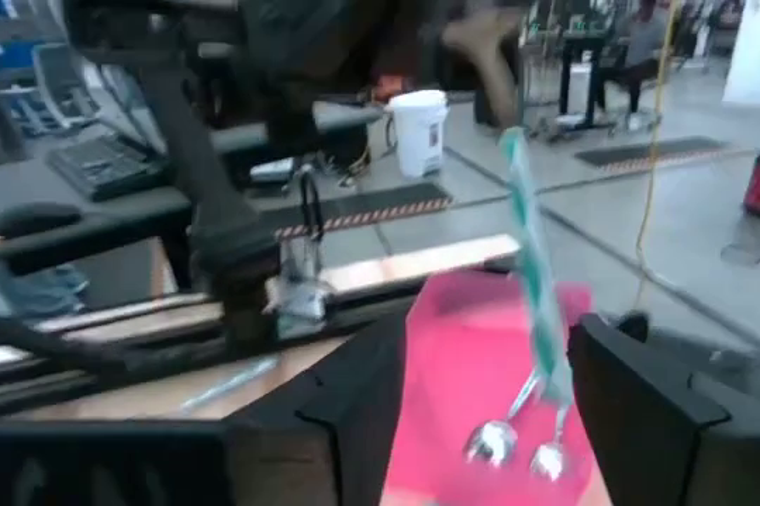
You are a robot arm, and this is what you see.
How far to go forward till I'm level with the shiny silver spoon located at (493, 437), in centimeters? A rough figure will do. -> 23 centimeters.
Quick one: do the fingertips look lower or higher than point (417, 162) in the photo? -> Lower.
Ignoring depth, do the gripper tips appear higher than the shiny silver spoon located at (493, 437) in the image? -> Yes.
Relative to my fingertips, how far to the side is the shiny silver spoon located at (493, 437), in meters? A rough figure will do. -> 0.03 meters right.
